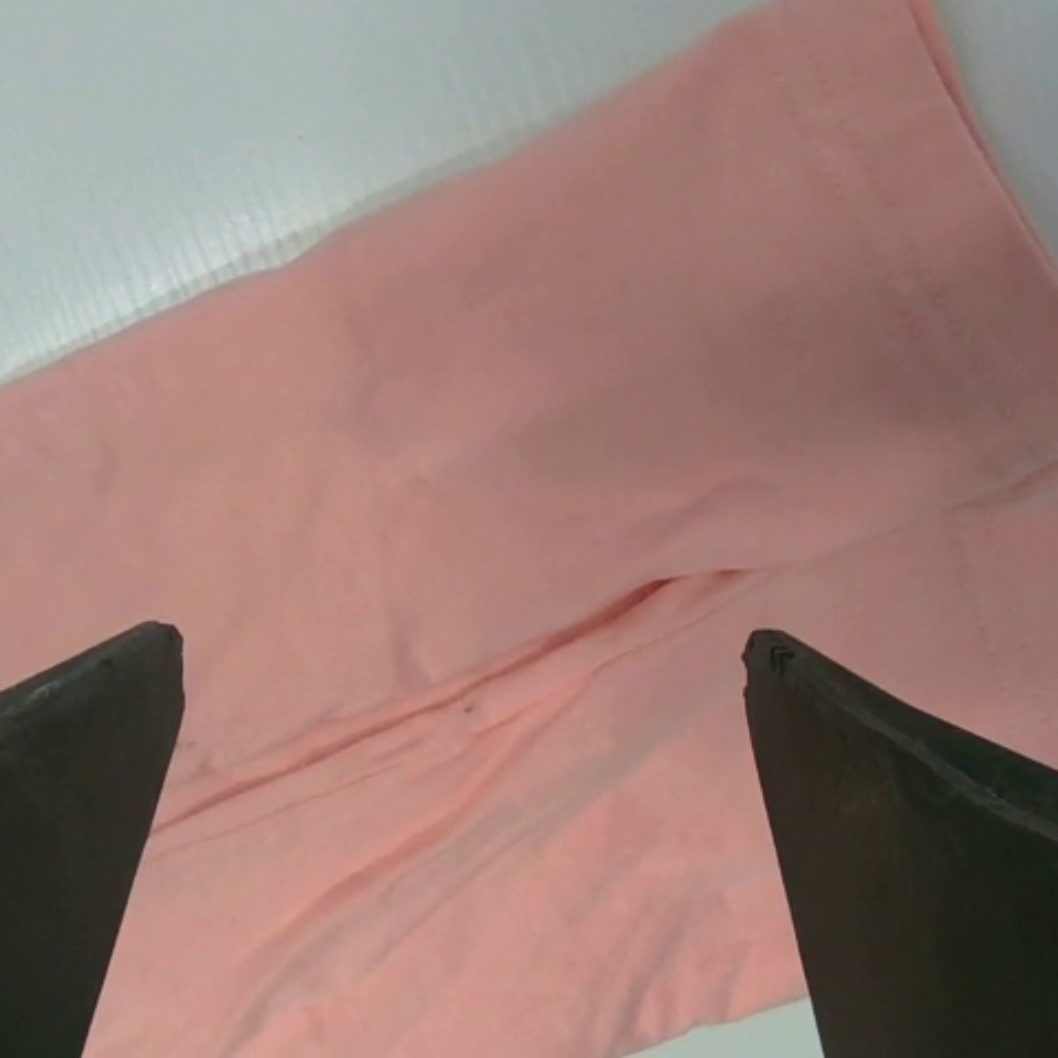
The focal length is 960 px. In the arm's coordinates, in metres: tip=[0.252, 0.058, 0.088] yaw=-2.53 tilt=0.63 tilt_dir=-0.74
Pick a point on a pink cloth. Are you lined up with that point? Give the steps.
Pink cloth: at (662, 397)
Where the gripper would land if lowered straight down: (525, 520)
Gap right in the image ≈ 0.030 m
Gap up in the image ≈ 0.029 m
Image right, in the arm's axes = (cos(yaw), sin(yaw)) = (cos(-2.53), sin(-2.53)) = (-0.819, -0.574)
Image up, in the arm's axes = (-sin(yaw), cos(yaw)) = (0.574, -0.819)
Move = gap right · image right + gap up · image up = 0.030 · (-0.819, -0.574) + 0.029 · (0.574, -0.819) = (-0.008, -0.041) m
Target = tip + move = (0.252, 0.058) + (-0.008, -0.041) = (0.244, 0.017) m
Distance to move = √((-0.008)² + (-0.041)²) = 0.042 m
Lined up (within 0.02 m)? 0.042 ≥ 0.02, so no
